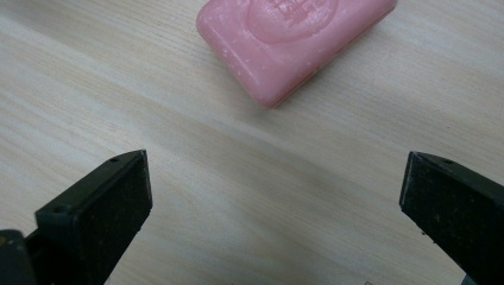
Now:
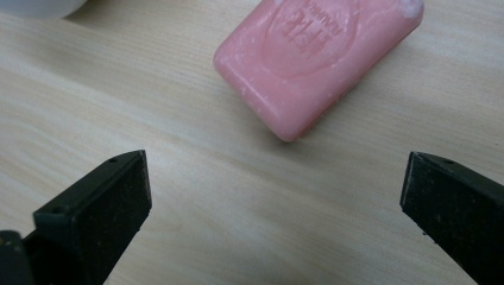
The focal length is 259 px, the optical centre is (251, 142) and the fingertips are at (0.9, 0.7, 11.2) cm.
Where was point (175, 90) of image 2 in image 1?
[152, 52]
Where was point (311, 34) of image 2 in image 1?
[296, 3]
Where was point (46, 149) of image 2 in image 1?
out of view
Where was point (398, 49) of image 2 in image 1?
[373, 33]
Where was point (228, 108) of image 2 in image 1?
[207, 75]
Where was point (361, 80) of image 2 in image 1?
[337, 57]
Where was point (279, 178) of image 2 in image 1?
[252, 148]
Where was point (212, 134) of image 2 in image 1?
[187, 100]
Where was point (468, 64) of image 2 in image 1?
[432, 53]
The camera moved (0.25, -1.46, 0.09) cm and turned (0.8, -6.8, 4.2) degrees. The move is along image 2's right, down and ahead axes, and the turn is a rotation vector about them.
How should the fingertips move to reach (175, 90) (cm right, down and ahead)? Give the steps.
In image 1: (152, 52)
Lens distortion: small
Without the rotation = (152, 52) rotated by (-0.8, 6.8, -4.2) degrees = (180, 65)
Shift in y = 65 - 90 = -25 px
Pixels from centre = 65 - 142 = -77 px
Depth = (focal length * move down - pixels from centre * move ahead) / shift = (259 * (-1.46) - (-77) * 0.09) / (-25) = (-378.14 - (-6.93)) / (-25) = -371.21 / (-25) = 14.8 cm
Right of the camera = (x - centre x) * depth / focal length = (175 - 251) * 14.8 / 259 = -4.3 cm
Down from the camera = (y - centre y) * depth / focal length = (90 - 142) * 14.8 / 259 = -3.0 cm
From the fingertips = (right, down, depth) - fingertips = (-4.3, -3.0, 14.8) - (0.9, 0.7, 11.2) = (-5.2, -3.7, 3.6) cm
Between the fingers? no
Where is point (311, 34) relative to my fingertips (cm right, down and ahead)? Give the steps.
In image 1: (296, 3)
Lens distortion: small
Without the rotation = (296, 3) rotated by (-0.8, 6.8, -4.2) degrees = (317, 0)
Shift in y = 0 - 34 = -34 px
Pixels from centre = 0 - 142 = -142 px
Depth = (focal length * move down - pixels from centre * move ahead) / shift = (259 * (-1.46) - (-142) * 0.09) / (-34) = (-378.14 - (-12.78)) / (-34) = -365.36 / (-34) = 10.7 cm
Right of the camera = (x - centre x) * depth / focal length = (311 - 251) * 10.7 / 259 = 2.5 cm
Down from the camera = (y - centre y) * depth / focal length = (34 - 142) * 10.7 / 259 = -4.5 cm
From the fingertips = (right, down, depth) - fingertips = (2.5, -4.5, 10.7) - (0.9, 0.7, 11.2) = (1.6, -5.2, -0.5) cm
Between the fingers? no
